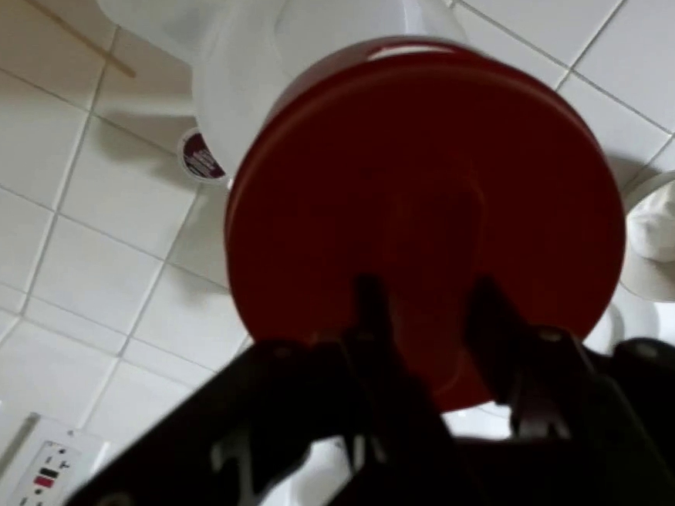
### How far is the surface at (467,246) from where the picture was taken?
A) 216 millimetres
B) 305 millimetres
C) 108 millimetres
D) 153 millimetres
D)

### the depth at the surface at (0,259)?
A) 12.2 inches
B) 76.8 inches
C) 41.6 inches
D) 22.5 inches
D)

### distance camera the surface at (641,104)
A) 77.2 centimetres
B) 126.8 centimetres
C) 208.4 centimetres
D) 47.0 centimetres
D)

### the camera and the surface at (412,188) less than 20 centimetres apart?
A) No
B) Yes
B)

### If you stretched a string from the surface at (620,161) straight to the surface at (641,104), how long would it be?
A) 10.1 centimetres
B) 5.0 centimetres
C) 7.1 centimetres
B)

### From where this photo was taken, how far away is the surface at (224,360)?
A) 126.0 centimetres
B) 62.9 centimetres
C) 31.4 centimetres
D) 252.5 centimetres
B)

